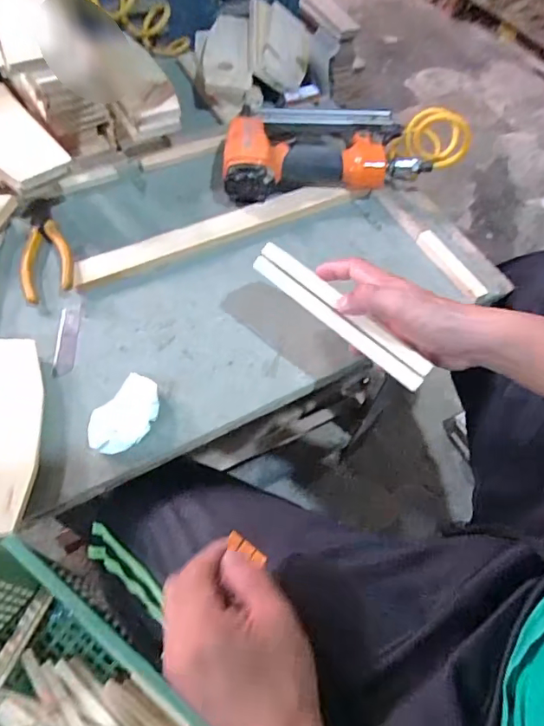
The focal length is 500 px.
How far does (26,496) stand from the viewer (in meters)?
0.421

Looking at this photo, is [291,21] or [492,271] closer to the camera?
[492,271]

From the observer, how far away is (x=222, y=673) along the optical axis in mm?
294

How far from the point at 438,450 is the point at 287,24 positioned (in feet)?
2.668

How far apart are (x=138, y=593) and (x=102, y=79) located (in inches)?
22.25

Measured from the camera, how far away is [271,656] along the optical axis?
30.6 cm

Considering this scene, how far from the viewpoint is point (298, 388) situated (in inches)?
20.03

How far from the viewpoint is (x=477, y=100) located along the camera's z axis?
63.11 inches

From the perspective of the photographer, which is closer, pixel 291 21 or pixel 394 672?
pixel 394 672

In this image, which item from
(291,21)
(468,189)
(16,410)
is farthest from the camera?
(468,189)

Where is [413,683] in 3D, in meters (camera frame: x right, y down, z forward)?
(0.095, 0.215, 0.339)

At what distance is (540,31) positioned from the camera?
1612 millimetres

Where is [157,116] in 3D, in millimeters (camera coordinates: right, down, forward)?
(-138, -297, 608)

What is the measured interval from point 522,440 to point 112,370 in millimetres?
426

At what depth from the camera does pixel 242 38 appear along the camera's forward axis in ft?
2.523

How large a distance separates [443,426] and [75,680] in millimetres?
784

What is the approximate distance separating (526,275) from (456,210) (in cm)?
78.1

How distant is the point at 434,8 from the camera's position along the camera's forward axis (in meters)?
1.903

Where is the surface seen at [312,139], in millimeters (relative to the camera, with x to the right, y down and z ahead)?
(56, -310, 696)

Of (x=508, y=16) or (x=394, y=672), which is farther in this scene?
(x=508, y=16)

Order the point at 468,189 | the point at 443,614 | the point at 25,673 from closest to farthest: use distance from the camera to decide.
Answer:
the point at 443,614, the point at 25,673, the point at 468,189

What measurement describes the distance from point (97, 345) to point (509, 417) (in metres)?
0.441

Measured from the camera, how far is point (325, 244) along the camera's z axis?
2.020 ft
